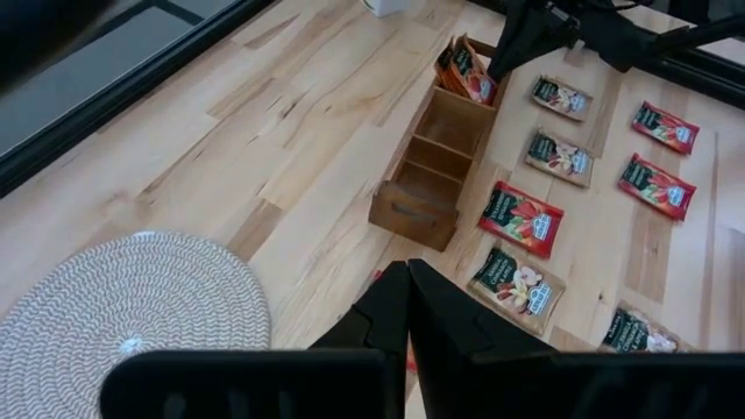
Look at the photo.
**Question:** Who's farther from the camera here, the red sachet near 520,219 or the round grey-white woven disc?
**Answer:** The red sachet

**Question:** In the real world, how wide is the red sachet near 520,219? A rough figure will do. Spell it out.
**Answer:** Three inches

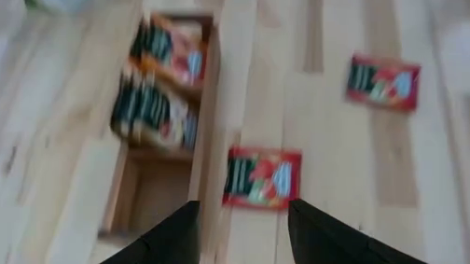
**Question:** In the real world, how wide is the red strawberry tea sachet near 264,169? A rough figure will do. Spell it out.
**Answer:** Three inches

